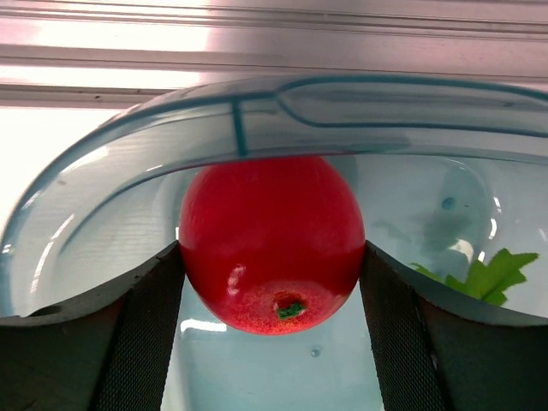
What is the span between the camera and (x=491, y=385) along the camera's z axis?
0.060 m

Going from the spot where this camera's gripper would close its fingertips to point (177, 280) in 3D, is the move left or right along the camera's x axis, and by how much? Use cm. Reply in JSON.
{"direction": "left", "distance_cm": 3.7}

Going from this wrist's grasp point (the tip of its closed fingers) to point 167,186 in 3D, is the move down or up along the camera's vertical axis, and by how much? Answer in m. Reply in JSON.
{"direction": "up", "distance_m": 0.029}

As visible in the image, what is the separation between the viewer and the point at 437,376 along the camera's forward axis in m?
0.075

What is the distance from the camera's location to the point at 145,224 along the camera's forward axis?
0.181 m

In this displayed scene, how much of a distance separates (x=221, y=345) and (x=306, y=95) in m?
0.197

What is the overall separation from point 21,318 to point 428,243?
0.640ft

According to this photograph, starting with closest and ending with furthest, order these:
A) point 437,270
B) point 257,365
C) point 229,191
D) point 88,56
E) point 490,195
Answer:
1. point 229,191
2. point 88,56
3. point 490,195
4. point 437,270
5. point 257,365

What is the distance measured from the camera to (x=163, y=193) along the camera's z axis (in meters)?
0.173

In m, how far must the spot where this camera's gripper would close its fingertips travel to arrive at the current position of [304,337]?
0.110

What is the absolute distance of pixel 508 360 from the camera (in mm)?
54

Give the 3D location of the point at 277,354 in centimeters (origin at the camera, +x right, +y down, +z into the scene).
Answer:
(0.1, 10.3, 23.6)

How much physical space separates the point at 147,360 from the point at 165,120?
2.76 inches

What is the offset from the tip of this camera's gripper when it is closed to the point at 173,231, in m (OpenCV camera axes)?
(-0.055, -0.005, 0.035)

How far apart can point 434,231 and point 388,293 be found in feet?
0.348

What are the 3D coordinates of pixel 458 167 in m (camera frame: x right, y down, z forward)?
(0.097, -0.022, 0.177)

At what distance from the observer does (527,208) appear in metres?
0.181

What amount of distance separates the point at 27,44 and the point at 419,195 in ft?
0.687

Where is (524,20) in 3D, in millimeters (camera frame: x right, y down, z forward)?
(119, -91, 160)

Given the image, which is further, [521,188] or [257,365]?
[257,365]

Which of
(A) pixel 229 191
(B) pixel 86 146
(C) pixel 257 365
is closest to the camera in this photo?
(B) pixel 86 146

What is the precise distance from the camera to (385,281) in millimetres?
110

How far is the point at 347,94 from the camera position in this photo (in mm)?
85

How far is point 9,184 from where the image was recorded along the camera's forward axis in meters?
0.171

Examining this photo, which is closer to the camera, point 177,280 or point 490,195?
point 177,280

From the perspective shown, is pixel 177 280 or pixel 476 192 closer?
pixel 177 280

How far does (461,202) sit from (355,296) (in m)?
0.087
